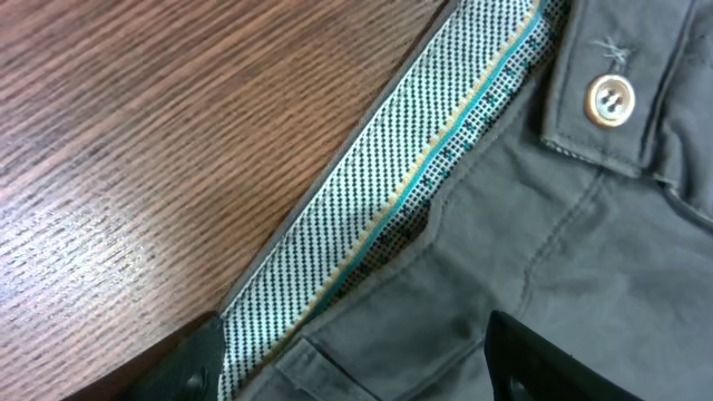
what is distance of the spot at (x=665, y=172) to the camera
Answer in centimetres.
Around 11.4 centimetres
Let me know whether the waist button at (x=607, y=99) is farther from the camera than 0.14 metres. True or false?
False
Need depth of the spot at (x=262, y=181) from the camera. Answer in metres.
Around 0.097 metres
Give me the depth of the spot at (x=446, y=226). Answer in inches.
Around 4.2 inches
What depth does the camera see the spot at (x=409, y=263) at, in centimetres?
Around 10.4 centimetres
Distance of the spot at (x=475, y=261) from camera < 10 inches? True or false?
True
